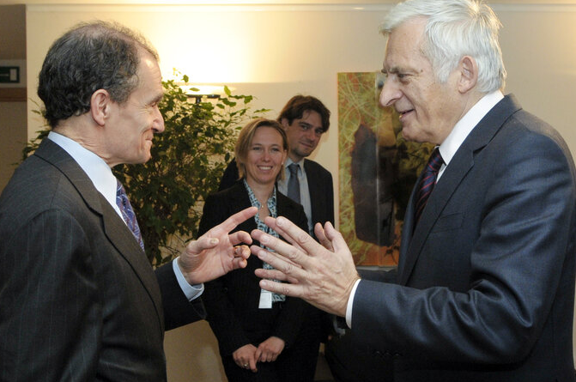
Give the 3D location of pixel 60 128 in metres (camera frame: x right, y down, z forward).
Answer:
(-0.58, -0.16, 1.73)

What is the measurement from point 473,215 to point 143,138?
2.98 ft

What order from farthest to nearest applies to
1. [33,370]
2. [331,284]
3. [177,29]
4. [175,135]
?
[177,29] > [175,135] > [331,284] > [33,370]

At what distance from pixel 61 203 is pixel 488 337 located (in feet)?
3.20

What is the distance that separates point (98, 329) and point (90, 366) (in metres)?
0.08

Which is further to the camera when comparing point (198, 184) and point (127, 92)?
point (198, 184)

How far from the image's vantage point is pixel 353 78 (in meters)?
5.67

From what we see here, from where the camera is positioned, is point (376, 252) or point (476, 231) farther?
point (376, 252)

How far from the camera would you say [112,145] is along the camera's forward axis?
5.83 ft

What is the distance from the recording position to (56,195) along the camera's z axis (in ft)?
4.79

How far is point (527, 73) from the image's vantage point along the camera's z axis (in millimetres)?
5733

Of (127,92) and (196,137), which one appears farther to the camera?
(196,137)

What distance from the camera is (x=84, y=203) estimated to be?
153cm

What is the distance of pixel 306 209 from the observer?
4.55 m

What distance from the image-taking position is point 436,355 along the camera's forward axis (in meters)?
1.54

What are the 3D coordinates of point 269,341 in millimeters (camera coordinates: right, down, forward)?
(-93, 775, 3483)

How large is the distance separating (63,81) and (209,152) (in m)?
3.12

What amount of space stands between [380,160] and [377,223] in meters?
0.52

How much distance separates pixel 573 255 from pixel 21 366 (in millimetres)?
1314

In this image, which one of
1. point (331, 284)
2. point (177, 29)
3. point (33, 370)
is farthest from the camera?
point (177, 29)

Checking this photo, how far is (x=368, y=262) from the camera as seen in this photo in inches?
223

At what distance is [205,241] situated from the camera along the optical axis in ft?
6.60

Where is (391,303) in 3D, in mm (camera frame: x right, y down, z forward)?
(237, 258, 1558)
